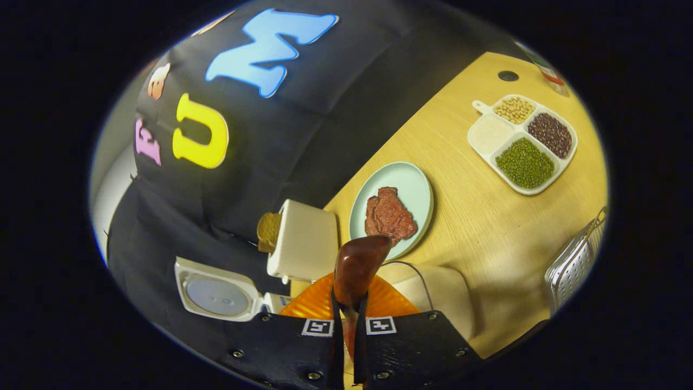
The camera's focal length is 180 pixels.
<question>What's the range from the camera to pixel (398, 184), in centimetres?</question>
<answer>33.1</answer>
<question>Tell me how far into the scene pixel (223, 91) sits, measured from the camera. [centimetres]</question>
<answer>30.6</answer>
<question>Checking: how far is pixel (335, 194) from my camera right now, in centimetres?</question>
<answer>59.7</answer>
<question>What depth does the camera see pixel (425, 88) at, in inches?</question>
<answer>12.0</answer>
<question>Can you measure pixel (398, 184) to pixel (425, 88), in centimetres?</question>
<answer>28.3</answer>
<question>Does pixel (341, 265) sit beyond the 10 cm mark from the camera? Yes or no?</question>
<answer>no</answer>
